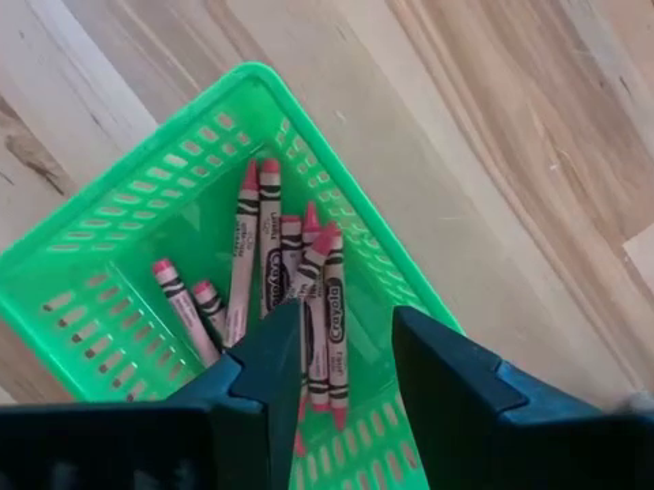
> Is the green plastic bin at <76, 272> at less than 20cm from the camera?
yes
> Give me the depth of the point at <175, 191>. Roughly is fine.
17cm
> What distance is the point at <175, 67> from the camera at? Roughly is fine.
18cm
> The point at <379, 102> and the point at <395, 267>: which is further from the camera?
the point at <379, 102>
